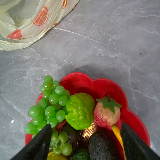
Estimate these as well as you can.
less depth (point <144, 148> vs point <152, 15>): point <144, 148>
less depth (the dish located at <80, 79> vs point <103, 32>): the dish located at <80, 79>
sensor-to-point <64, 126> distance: 20.3 cm
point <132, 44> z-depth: 22.7 cm
